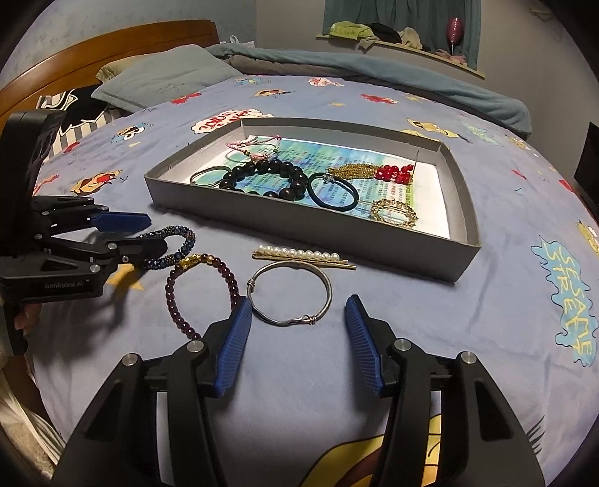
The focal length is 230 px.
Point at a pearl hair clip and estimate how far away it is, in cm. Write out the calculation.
Pixel: (265, 252)
Edge pixels: (253, 251), (348, 262)
Apparent span = √((348 - 253)² + (262 - 251)²) = 96 px
Real span ≈ 6.4 cm
Distance from the camera = focal length · real span / apparent span = 230 · 6.4 / 96 = 15.3 cm
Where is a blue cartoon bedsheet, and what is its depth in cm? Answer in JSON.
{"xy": [300, 418], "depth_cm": 8.2}
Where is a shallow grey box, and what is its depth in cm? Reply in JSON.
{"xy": [419, 252], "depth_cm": 12.5}
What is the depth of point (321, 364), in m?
0.099
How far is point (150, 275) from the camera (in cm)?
14.4
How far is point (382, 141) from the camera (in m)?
0.257
